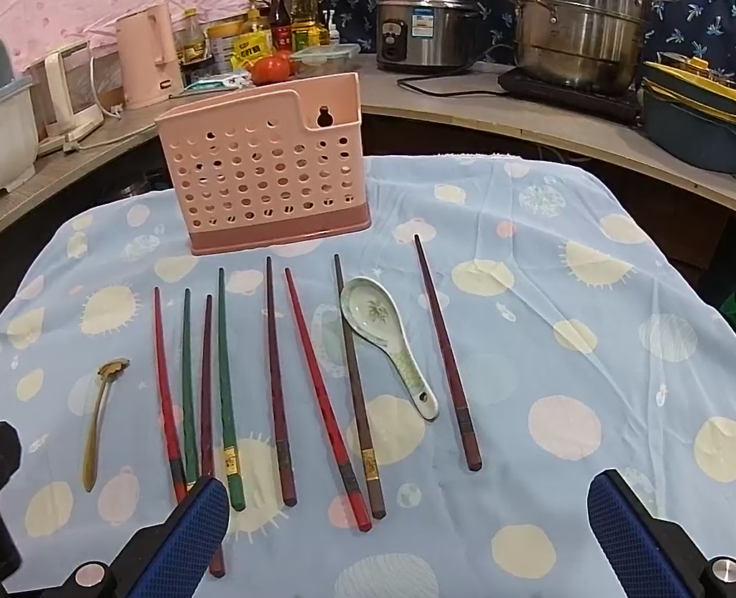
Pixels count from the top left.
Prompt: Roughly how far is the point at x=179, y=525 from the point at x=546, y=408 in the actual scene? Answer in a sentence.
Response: The real-world distance between the point at x=179, y=525 and the point at x=546, y=408 is approximately 8.9 inches.

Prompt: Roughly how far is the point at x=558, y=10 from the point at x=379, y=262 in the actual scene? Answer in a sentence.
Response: The real-world distance between the point at x=558, y=10 and the point at x=379, y=262 is approximately 25.4 inches.

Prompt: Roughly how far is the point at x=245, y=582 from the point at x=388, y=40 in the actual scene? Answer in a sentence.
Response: The real-world distance between the point at x=245, y=582 and the point at x=388, y=40 is approximately 42.2 inches.

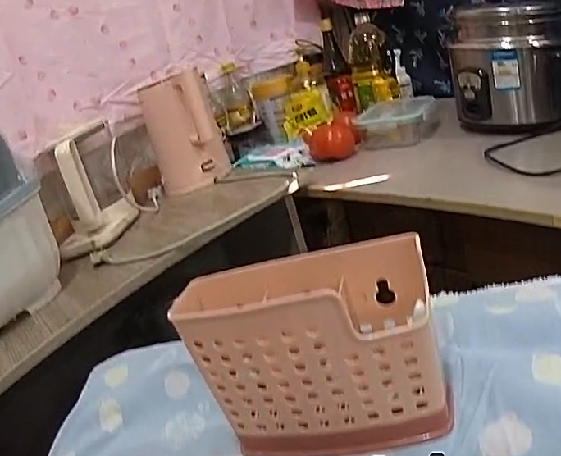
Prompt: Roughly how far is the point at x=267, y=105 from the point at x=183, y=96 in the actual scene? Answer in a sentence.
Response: The real-world distance between the point at x=267, y=105 and the point at x=183, y=96 is approximately 10.3 inches.

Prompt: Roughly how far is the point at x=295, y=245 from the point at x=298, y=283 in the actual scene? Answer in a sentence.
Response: The real-world distance between the point at x=295, y=245 and the point at x=298, y=283 is approximately 23.4 inches.

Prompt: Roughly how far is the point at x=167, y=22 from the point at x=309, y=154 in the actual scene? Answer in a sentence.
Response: The real-world distance between the point at x=167, y=22 and the point at x=309, y=154 is approximately 18.7 inches.

